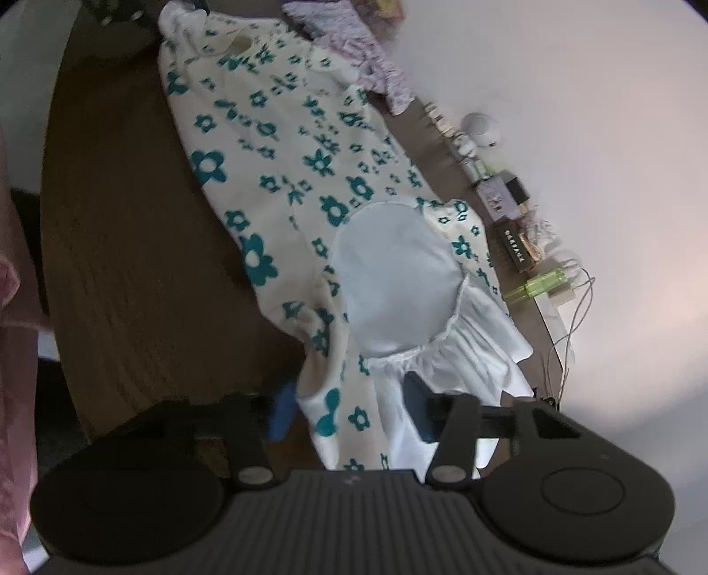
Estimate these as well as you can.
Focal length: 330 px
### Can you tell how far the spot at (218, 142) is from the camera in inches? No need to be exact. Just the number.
7

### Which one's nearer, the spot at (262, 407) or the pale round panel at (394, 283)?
spot at (262, 407)

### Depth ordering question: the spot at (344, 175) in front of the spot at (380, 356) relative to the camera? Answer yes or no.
no

